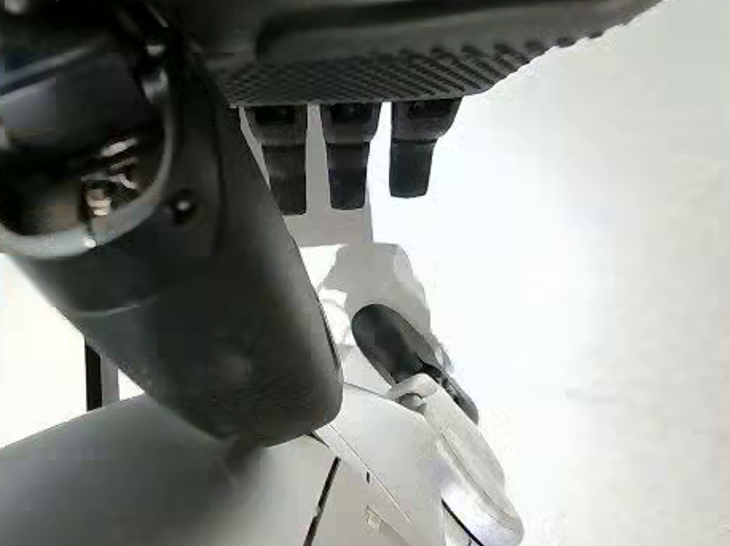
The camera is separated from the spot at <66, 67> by 4.3 centimeters.
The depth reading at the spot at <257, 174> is 6.4 centimeters.
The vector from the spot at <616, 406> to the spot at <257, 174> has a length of 63.5 centimeters.
